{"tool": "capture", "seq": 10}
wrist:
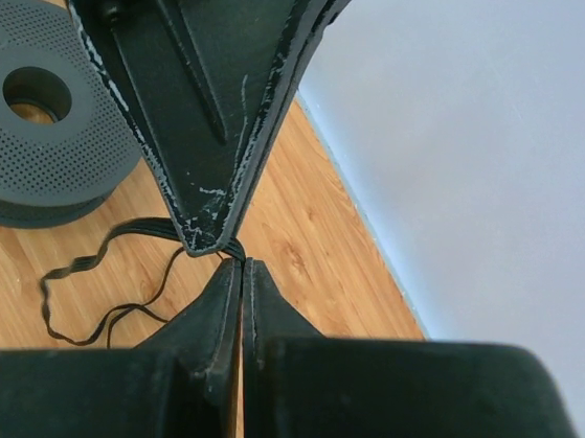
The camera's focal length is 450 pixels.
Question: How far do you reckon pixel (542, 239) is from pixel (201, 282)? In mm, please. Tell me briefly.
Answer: Close to 403 millimetres.

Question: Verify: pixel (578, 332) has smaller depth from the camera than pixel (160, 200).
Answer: no

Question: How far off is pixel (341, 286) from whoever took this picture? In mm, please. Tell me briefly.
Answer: About 605 millimetres.

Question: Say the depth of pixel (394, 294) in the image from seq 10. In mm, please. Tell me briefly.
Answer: Somewhere near 669 millimetres.

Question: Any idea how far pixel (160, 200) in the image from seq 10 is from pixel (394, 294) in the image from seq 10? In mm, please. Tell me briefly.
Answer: approx 371 millimetres

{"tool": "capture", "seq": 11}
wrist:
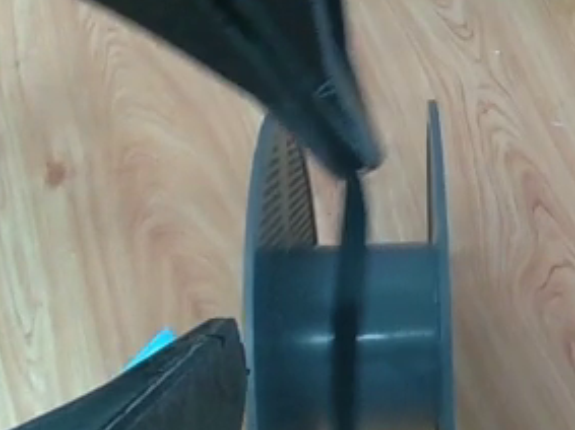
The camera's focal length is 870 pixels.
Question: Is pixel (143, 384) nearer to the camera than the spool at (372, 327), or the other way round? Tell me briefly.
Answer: Pixel (143, 384), I think.

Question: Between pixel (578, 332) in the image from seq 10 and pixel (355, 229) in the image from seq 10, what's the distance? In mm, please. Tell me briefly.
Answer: The distance is about 292 millimetres.

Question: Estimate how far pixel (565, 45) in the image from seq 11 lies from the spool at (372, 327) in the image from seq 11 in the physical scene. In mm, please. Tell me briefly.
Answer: Estimated: 298 millimetres.

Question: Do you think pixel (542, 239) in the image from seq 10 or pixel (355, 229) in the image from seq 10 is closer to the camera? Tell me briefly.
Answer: Pixel (542, 239) in the image from seq 10.

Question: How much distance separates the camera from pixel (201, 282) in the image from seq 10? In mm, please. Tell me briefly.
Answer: That's 474 millimetres.

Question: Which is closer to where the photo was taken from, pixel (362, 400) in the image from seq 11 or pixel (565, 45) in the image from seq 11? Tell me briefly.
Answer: Pixel (362, 400) in the image from seq 11 is the nearer one.

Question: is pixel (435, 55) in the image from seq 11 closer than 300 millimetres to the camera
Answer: no

